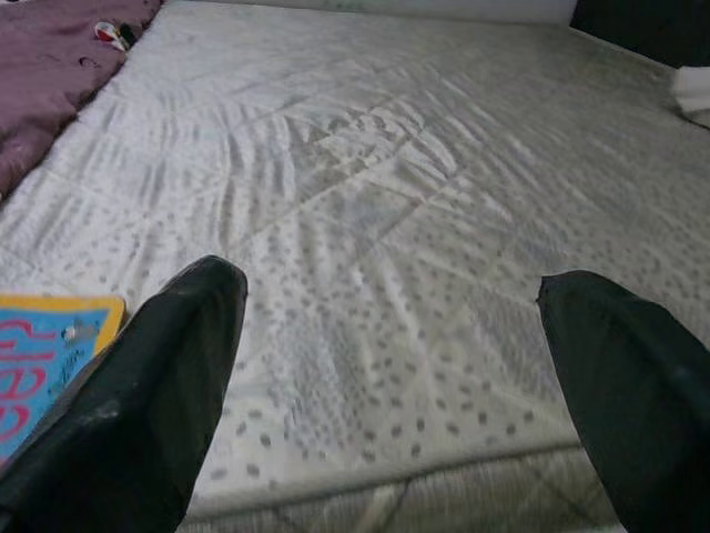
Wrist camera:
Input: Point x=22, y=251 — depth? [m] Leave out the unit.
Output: 0.368
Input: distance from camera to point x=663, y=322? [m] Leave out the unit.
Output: 0.073
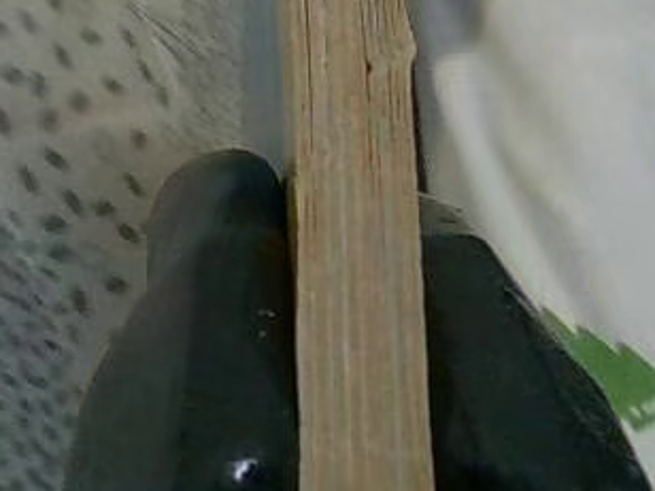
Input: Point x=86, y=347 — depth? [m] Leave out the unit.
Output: 0.230
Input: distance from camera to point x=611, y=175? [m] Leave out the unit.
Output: 0.347
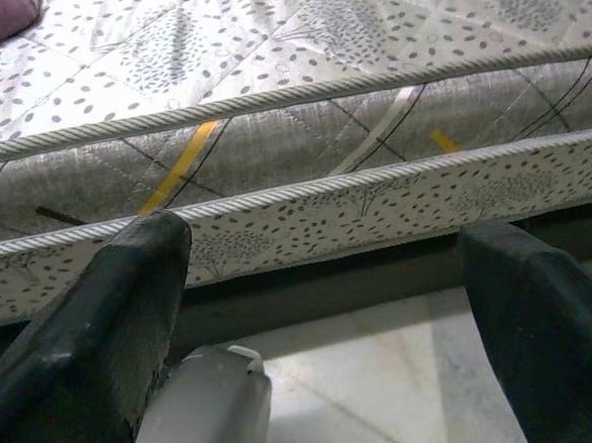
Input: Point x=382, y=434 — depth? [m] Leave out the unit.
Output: 0.557
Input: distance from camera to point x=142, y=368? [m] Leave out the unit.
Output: 0.072
